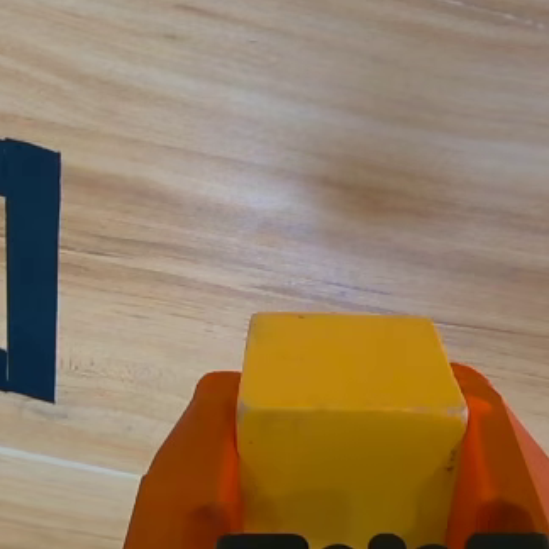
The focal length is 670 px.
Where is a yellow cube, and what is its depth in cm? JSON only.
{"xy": [351, 410], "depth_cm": 11.6}
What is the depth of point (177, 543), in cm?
9.7
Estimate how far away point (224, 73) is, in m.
0.213
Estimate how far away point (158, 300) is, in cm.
24.9
